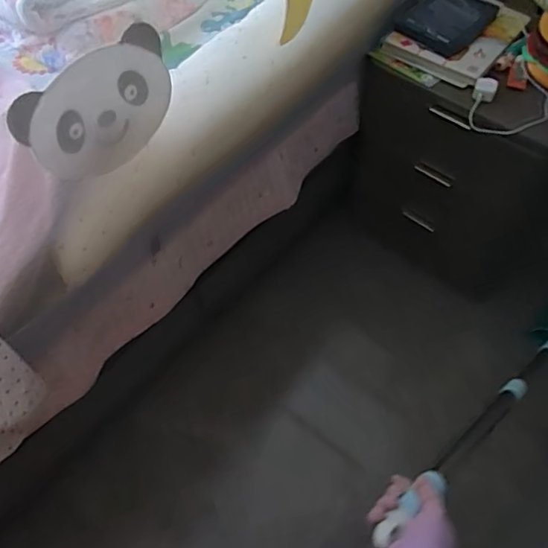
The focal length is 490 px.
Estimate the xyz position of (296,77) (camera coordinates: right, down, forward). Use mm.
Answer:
(42, -367, 915)

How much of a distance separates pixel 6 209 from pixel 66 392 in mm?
379

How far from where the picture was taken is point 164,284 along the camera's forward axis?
0.998m

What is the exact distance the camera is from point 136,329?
1007 mm

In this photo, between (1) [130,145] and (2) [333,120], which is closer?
(1) [130,145]

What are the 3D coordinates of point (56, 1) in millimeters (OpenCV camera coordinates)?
(-483, -603, 1087)

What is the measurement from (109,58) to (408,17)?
2.533 feet

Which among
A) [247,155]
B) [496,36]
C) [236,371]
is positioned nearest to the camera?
[247,155]

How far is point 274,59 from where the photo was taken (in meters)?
0.860

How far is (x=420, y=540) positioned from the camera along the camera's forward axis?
0.468 m

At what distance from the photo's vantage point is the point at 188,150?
82.7cm

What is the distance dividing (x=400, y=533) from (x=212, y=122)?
66.3cm

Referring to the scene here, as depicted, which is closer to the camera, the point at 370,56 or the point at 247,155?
the point at 247,155

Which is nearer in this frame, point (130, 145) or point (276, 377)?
point (130, 145)

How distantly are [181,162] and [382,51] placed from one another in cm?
61.4

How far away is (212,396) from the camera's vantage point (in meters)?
1.308

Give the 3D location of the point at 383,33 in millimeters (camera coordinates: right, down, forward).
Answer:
(253, -556, 1132)

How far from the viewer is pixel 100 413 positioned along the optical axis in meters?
1.100

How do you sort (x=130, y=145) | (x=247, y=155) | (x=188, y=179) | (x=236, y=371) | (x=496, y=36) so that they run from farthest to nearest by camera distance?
(x=236, y=371) > (x=496, y=36) > (x=247, y=155) > (x=188, y=179) > (x=130, y=145)

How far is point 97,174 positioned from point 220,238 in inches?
16.88

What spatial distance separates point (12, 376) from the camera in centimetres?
69.4

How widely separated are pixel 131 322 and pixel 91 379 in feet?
0.431

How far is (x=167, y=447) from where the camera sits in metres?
1.279
